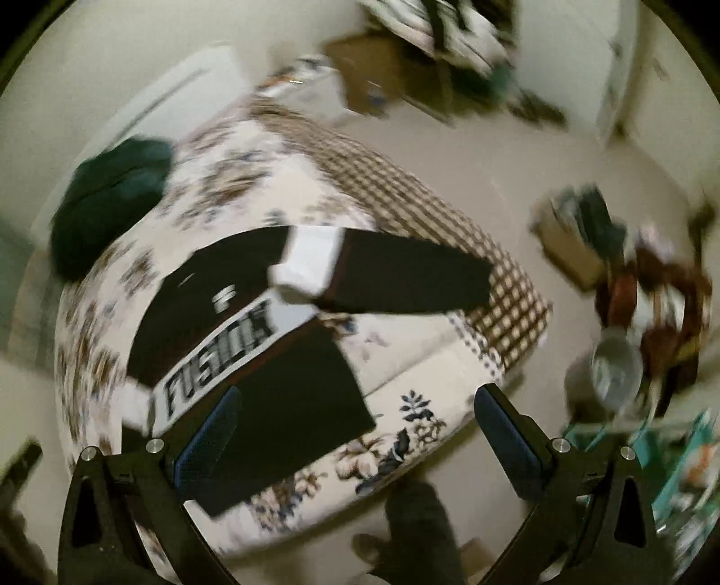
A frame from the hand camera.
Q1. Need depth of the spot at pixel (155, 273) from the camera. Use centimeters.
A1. 69.9 cm.

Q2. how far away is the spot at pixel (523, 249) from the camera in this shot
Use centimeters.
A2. 100.2 cm.

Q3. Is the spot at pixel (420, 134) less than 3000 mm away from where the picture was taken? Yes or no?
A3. Yes.

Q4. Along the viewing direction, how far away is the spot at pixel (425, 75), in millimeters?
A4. 1540 mm.

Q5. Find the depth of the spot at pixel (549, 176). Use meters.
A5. 1.113 m.

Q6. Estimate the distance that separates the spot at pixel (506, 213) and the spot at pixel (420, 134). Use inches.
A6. 29.6 in.

